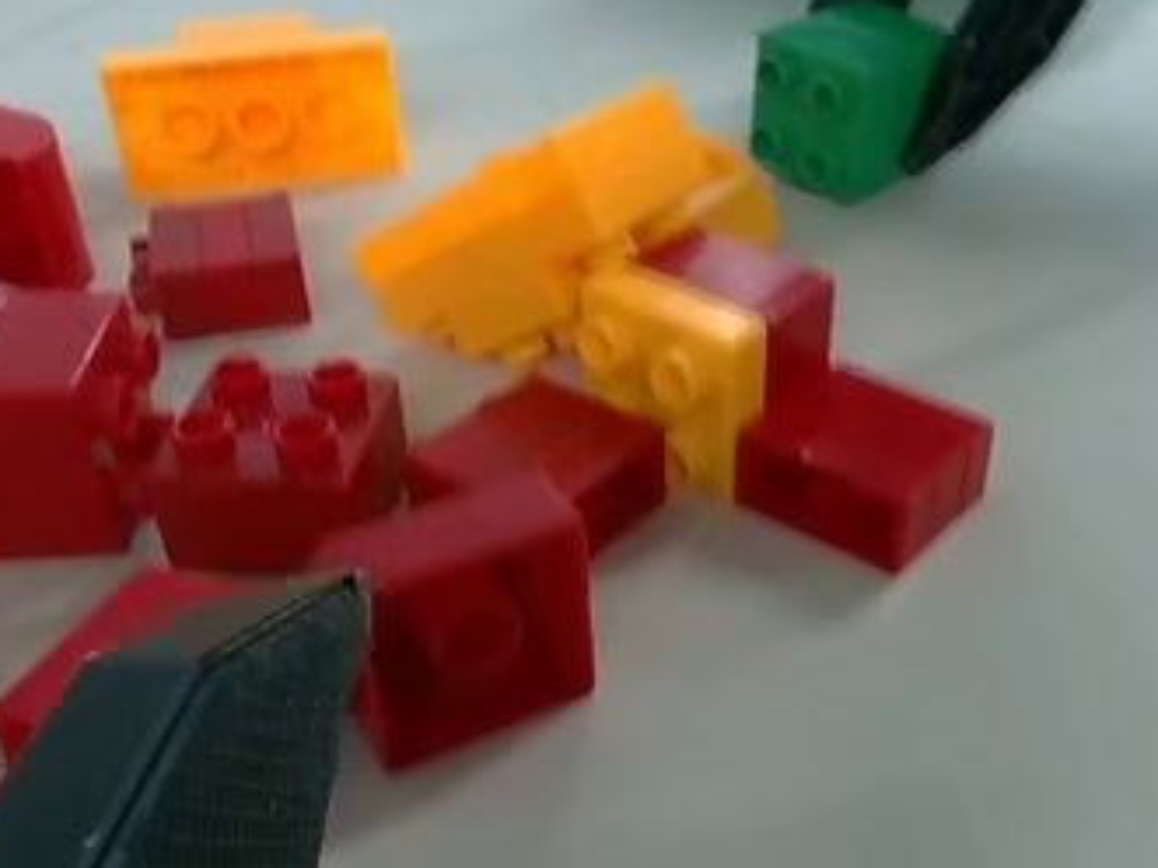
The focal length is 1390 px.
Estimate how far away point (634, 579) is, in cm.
21.4
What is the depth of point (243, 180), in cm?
32.0
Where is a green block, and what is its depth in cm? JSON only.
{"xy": [848, 68], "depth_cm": 30.7}
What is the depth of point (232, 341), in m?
0.268
